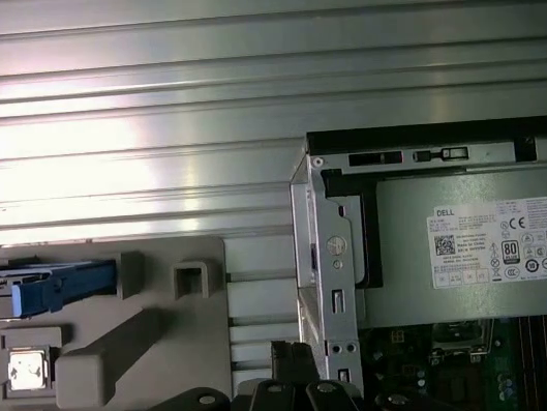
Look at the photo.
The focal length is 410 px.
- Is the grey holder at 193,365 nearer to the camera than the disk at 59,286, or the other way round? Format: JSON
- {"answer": "disk"}
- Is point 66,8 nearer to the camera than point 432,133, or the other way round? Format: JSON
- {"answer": "point 432,133"}
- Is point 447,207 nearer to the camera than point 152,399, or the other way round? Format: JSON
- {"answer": "point 447,207"}
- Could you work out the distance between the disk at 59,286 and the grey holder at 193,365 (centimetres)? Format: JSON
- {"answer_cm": 16.3}
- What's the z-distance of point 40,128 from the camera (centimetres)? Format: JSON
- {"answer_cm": 37.6}
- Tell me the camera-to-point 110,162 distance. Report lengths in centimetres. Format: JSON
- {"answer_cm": 37.5}
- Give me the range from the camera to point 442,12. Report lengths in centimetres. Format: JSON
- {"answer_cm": 38.4}
